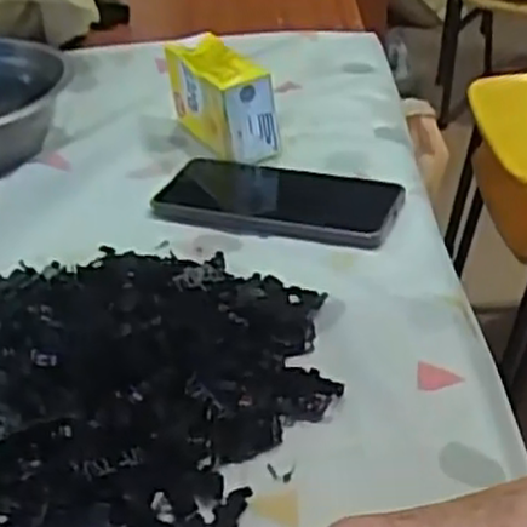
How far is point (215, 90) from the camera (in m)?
0.68
